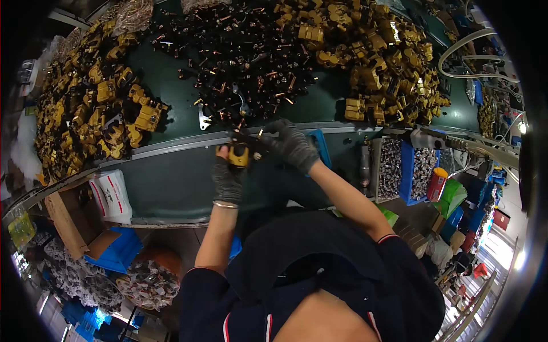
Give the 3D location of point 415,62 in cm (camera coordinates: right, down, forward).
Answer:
(46.8, -34.9, 30.8)

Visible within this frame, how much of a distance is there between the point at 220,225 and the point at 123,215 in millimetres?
520

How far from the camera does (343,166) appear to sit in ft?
1.849

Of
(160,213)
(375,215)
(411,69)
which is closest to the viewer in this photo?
(375,215)

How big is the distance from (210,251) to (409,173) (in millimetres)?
640

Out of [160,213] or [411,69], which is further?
[160,213]

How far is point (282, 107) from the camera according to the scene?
0.501 meters

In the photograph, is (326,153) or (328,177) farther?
(326,153)

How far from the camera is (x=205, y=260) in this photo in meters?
0.349

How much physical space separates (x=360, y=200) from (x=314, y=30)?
1.517 feet

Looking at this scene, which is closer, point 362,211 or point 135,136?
point 362,211

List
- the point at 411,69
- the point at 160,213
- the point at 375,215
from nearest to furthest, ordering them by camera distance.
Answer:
the point at 375,215 < the point at 411,69 < the point at 160,213

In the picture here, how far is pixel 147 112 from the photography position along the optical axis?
0.412m

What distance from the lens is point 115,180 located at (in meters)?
0.494

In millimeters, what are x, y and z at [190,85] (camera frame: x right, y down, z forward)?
(-235, -275, 458)

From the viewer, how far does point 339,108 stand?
1.727ft

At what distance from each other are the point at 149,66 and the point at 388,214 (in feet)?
4.096

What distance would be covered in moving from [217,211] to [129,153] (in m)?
0.420

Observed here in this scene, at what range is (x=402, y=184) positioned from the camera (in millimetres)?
506

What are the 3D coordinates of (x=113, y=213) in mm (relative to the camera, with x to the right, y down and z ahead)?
(-653, 170, 514)

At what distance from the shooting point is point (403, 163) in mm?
475

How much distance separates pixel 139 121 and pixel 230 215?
15.15 inches

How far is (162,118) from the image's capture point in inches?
18.71
